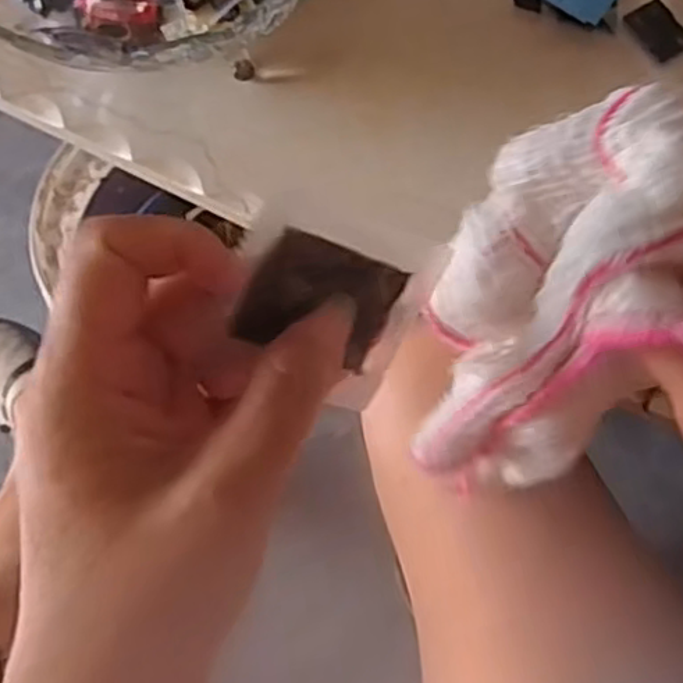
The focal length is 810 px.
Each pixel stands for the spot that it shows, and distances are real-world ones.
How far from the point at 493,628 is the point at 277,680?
407mm

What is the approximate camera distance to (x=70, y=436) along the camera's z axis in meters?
0.21

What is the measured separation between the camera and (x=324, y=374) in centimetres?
22.8

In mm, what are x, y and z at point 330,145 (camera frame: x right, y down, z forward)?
(-7, -123, 495)

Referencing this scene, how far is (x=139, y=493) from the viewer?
20.9 centimetres

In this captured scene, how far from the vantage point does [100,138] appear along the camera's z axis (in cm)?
52.1

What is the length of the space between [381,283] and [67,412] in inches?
3.31

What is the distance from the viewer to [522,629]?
474mm

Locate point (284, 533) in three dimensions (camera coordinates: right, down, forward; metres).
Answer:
(-0.043, 0.165, 0.838)

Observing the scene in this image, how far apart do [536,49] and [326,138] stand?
0.482 ft

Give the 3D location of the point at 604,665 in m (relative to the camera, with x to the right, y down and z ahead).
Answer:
(0.141, 0.163, 0.455)

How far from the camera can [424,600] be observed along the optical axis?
1.698ft

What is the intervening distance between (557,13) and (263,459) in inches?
15.53

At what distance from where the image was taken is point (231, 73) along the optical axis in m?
0.51

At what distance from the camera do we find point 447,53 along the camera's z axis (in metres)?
0.49

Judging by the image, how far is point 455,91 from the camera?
488mm
